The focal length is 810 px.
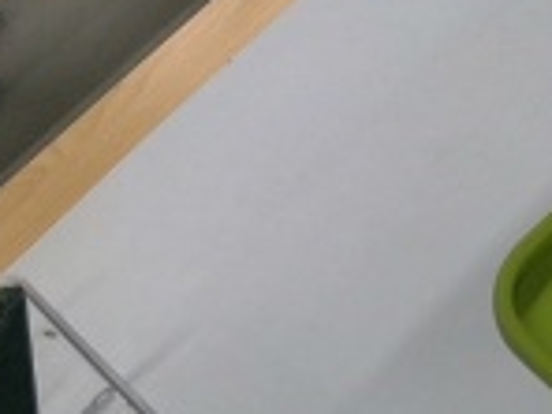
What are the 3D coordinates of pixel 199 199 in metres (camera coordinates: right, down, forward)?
(-0.036, -0.003, 0.390)

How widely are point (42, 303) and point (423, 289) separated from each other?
0.185m

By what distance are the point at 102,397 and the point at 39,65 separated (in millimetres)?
1660

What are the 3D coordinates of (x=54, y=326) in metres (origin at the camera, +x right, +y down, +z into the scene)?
(-0.102, 0.055, 0.371)

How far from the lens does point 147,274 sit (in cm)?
37.0

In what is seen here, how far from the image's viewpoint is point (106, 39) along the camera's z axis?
1833 millimetres

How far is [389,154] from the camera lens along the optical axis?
36.1cm

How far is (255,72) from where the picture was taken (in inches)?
17.39

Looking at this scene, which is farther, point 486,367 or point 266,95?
point 266,95

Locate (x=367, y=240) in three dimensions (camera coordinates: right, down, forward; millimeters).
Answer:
(38, 14, 333)

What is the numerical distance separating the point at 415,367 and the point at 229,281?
0.319 ft

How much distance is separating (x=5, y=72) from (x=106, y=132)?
1536 mm

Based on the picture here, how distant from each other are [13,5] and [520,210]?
203.8 centimetres

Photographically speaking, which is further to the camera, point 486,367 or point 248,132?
point 248,132

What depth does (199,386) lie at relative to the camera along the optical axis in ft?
1.037

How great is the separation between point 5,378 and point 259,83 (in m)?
0.357

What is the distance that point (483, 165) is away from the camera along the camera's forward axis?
0.335m

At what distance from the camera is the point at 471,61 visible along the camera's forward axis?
381mm

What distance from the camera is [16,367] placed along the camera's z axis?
0.090m

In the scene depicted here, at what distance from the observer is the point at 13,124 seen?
174.6 centimetres
